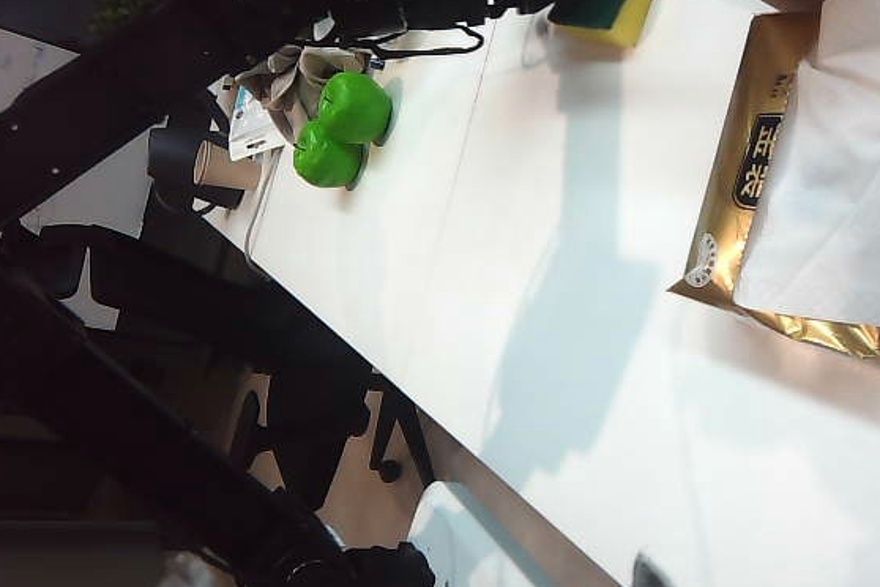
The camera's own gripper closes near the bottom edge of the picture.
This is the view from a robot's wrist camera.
Q: Tell me whether the sponge @ (607, 14) is left or right of the end effector.
A) left
B) right
A: B
Q: if the hand moves 30 cm straight ahead, does it still fall short of the sponge @ (607, 14)
A) No
B) Yes
A: B
